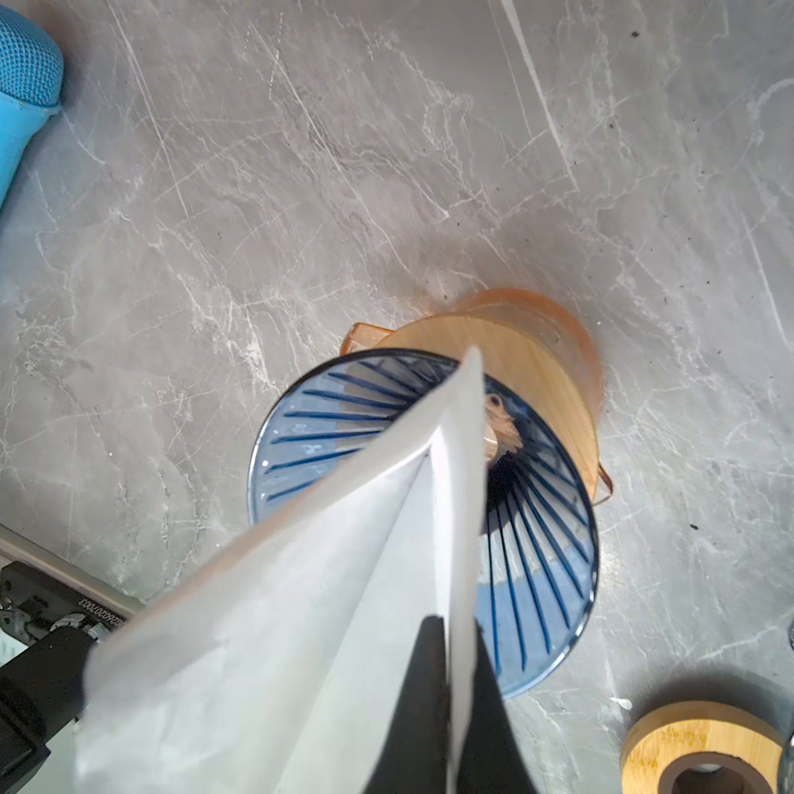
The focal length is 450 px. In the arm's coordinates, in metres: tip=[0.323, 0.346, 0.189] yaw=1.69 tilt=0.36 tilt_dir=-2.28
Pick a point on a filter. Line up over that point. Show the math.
Filter: at (540, 552)
Spot straight below the gripper: (526, 412)
Offset right in the picture ≈ 0.017 m
Offset up in the picture ≈ -0.002 m
Picture right, in the arm's axes = (cos(yaw), sin(yaw)) = (cos(1.69), sin(1.69)) = (-0.119, 0.993)
Picture up, in the arm's axes = (-sin(yaw), cos(yaw)) = (-0.993, -0.119)
Move = offset right * picture right + offset up * picture up = 0.017 * (-0.119, 0.993) + (-0.002) * (-0.993, -0.119) = (0.000, 0.017) m
New position = tip + move = (0.323, 0.346) + (0.000, 0.017) = (0.323, 0.363) m
Length of the move = sqrt(0.000^2 + 0.017^2) = 0.017 m
Lined up to begin with (within 0.02 m)? 0.017 < 0.02, so yes
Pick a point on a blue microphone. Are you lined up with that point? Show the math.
Blue microphone: at (2, 59)
Spot straight below the gripper: (526, 412)
Offset right in the picture ≈ -0.286 m
Offset up in the picture ≈ 0.184 m
Picture right, in the arm's axes = (cos(yaw), sin(yaw)) = (cos(1.69), sin(1.69)) = (-0.119, 0.993)
Picture up, in the arm's axes = (-sin(yaw), cos(yaw)) = (-0.993, -0.119)
Move = offset right * picture right + offset up * picture up = -0.286 * (-0.119, 0.993) + 0.184 * (-0.993, -0.119) = (-0.149, -0.306) m
New position = tip + move = (0.323, 0.346) + (-0.149, -0.306) = (0.174, 0.040) m
Length of the move = sqrt((-0.149)^2 + (-0.306)^2) = 0.340 m
Lined up (within 0.02 m)? 0.340 >= 0.02, so no
